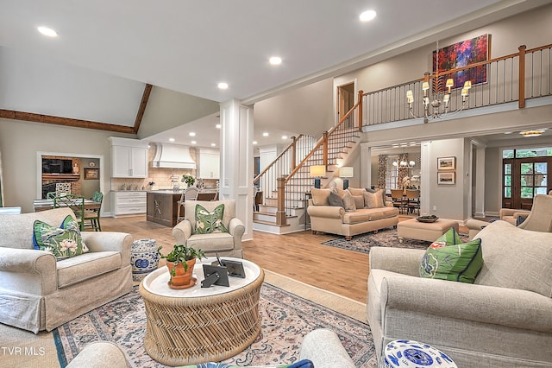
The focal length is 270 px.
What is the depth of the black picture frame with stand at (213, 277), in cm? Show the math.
Opposite edges: (201, 282), (229, 282)
Actual size ≈ 20.0 cm
Apparent size = 229 − 201 = 28 px
Depth = focal length × actual size / apparent size = 270 × 20.0 / 28 = 192.9 cm
